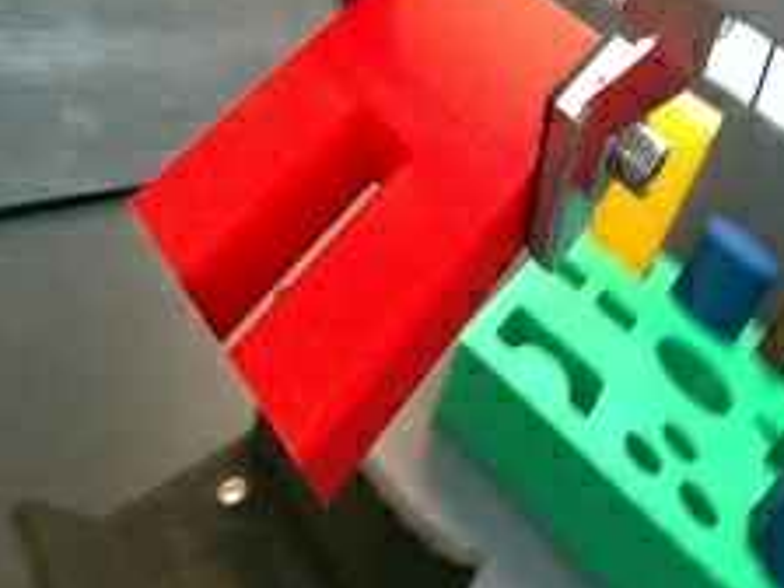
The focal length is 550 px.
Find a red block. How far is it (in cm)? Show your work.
Position in the image: (432, 85)
Opposite edges: (245, 102), (487, 287)
Size in the image = √((487 − 245)² + (287 − 102)²) = 305 px
Actual size ≈ 6.9 cm
Depth = focal length × actual size / size in the image = 550 × 6.9 / 305 = 12.4 cm
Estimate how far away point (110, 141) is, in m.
0.349
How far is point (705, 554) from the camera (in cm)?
25.8
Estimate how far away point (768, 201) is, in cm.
48.6
